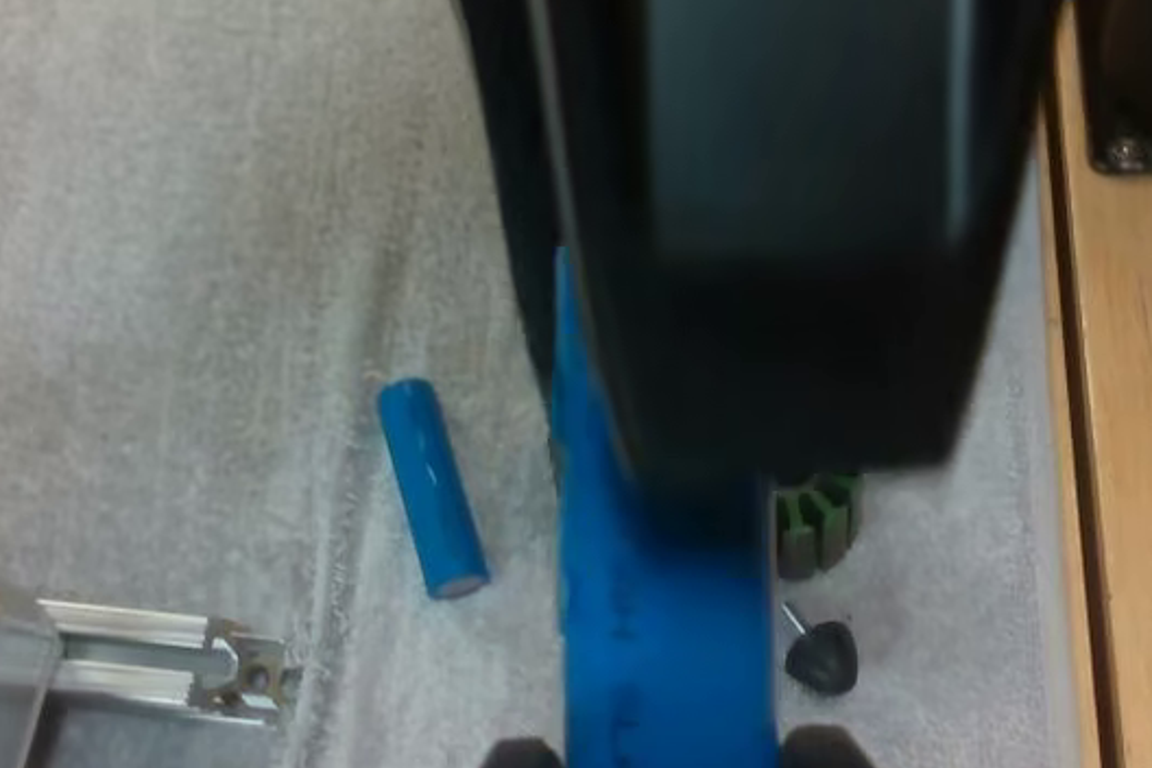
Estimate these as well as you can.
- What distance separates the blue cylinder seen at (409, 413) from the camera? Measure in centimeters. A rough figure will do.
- Maybe 39 centimeters.
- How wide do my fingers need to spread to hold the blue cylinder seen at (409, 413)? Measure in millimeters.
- The blue cylinder seen at (409, 413): about 17 millimeters.
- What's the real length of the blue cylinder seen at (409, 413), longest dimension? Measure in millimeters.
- Around 67 millimeters long.
